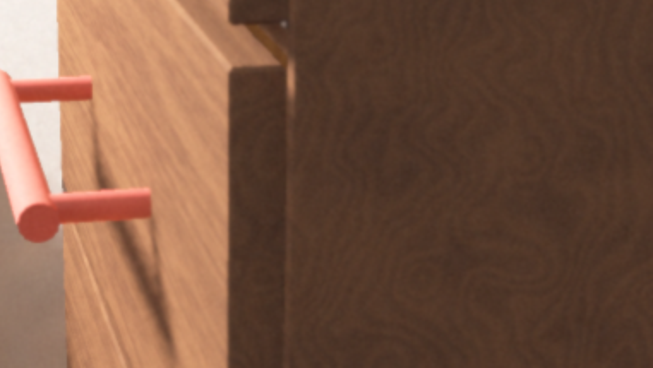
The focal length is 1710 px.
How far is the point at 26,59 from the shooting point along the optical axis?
71.7 cm

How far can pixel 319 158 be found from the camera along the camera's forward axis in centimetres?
34.0

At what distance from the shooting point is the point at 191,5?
1.288 feet

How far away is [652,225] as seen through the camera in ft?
1.196

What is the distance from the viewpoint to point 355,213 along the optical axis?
0.346 m

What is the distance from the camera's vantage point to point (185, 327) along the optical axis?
0.406 metres

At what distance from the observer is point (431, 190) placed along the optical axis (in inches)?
13.73

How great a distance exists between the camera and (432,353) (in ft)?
1.182
